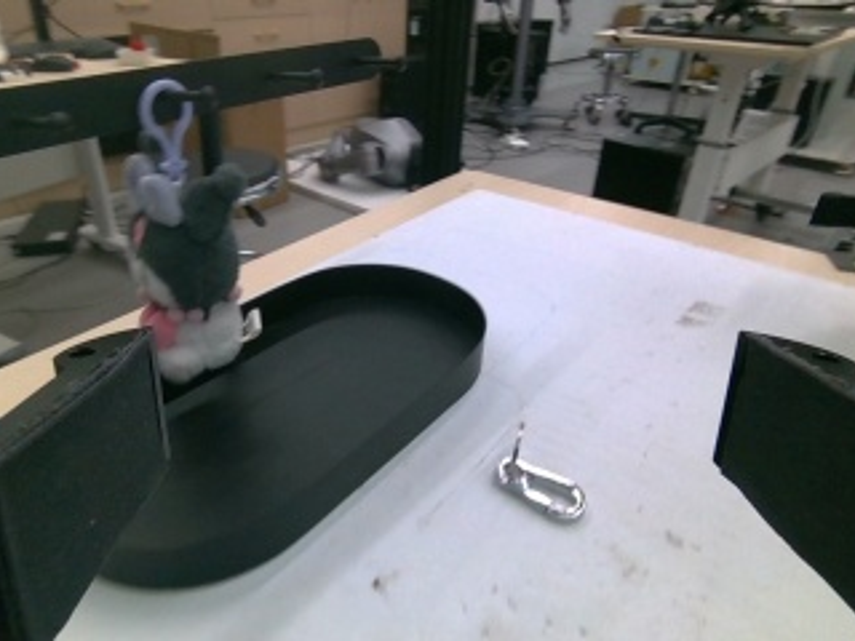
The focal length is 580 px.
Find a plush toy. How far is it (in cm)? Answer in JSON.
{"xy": [183, 241], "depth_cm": 28.3}
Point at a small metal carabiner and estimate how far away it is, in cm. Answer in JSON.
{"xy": [549, 490], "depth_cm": 30.3}
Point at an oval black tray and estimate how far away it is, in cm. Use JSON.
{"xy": [292, 420], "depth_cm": 34.9}
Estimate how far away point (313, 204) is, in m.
2.415
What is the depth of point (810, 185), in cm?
274.2
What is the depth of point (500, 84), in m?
3.815
